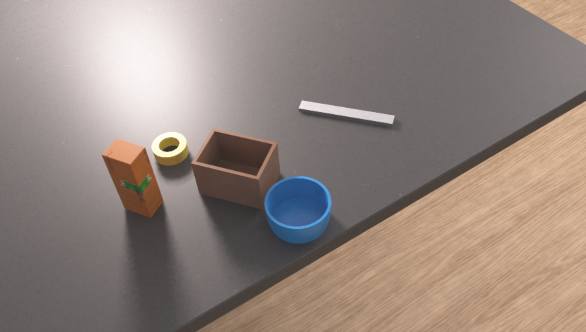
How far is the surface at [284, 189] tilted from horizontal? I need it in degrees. About 85 deg
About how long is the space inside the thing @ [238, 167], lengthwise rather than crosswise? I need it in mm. About 89 millimeters
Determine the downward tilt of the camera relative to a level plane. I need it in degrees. About 48 deg
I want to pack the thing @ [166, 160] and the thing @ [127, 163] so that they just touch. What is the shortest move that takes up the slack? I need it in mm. About 59 millimeters
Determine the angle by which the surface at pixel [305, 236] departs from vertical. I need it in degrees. About 8 deg
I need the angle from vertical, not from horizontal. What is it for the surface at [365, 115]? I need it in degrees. About 88 deg
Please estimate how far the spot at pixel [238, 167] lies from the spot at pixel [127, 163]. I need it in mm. About 183 millimeters
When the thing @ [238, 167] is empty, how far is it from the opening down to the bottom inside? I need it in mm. About 60 millimeters
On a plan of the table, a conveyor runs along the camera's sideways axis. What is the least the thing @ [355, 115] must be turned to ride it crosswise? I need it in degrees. About 70 deg
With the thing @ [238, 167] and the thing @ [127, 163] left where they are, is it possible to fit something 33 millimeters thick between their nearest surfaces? Yes
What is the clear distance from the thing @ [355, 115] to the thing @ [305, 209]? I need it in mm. About 167 millimeters
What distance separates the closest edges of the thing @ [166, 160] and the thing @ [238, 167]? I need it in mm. About 50 millimeters
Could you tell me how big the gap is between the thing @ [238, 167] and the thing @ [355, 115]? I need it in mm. About 134 millimeters
